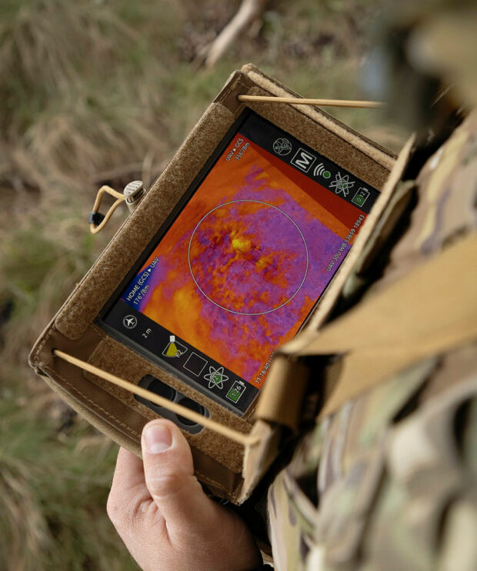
> Next: the spot at (468, 65) or the tablet screen, which is closer to the camera?
[1] the spot at (468, 65) [2] the tablet screen
[1]
> Tell me the distance from the viewpoint to the tan tablet case.
[1] 41.2 cm [2] 23.8 cm [3] 71.4 cm
[1]
> How far is the spot at (421, 377) located from the tablet screen located at (241, 261)?
[1] 16.4 cm [2] 4.8 cm [3] 8.8 cm [4] 2.6 cm
[1]
> Camera-to-spot at (450, 380) range?
[1] 26.5 cm [2] 44.1 cm
[1]
